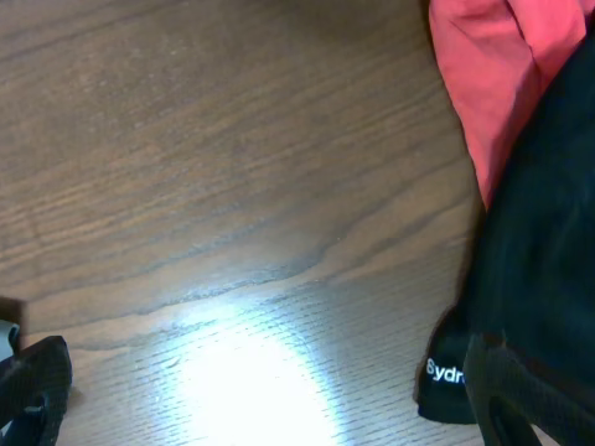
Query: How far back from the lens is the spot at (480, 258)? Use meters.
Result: around 0.248m
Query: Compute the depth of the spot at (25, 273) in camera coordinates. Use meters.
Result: around 0.248m
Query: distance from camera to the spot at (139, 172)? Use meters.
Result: around 0.242m
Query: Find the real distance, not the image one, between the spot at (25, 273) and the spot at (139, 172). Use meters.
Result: around 0.103m
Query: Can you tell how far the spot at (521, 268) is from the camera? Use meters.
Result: around 0.244m
